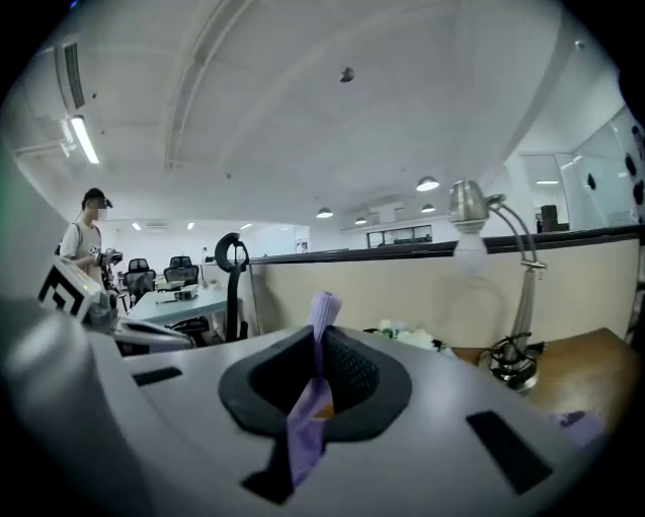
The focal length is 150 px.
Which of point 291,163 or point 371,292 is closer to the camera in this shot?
point 371,292

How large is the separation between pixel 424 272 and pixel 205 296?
1463 mm

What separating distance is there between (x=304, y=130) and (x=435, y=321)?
3408 mm

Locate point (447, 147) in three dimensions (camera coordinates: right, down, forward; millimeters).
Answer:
(2826, -2466, 2378)

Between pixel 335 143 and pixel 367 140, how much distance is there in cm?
67.5

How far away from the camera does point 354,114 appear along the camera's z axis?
2073mm

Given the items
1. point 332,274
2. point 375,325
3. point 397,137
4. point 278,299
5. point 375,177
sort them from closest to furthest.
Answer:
point 375,325 → point 332,274 → point 278,299 → point 397,137 → point 375,177

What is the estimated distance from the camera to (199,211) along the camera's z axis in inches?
126.68

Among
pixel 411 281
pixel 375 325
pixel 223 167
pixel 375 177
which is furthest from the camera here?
pixel 375 177

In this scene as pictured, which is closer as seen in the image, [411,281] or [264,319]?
[411,281]

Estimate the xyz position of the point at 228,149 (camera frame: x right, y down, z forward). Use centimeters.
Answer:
(-199.9, -229.2, 248.4)

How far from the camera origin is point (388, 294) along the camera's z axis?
1.395 ft

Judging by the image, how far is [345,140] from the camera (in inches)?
106.11

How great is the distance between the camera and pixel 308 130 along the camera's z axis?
7.908 ft

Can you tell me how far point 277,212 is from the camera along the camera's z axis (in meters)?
4.608

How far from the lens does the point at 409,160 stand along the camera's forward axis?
308.0cm

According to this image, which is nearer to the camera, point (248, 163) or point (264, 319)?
point (264, 319)

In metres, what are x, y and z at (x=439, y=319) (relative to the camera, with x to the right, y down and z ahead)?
(0.315, 0.167, 0.339)

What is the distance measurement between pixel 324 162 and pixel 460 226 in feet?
12.969

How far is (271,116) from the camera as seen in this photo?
1.979 meters

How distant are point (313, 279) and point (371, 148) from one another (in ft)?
11.789

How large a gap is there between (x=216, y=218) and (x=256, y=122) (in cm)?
269.8

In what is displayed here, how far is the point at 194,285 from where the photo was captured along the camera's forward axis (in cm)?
115.4
